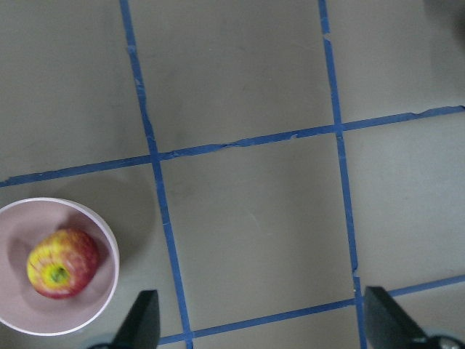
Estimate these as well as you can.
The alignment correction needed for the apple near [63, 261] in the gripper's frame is 19.4 cm to the left and 5.2 cm down.
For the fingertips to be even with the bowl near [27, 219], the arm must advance 23.5 cm.
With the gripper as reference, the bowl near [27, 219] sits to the left.
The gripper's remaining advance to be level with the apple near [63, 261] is 19.3 cm.
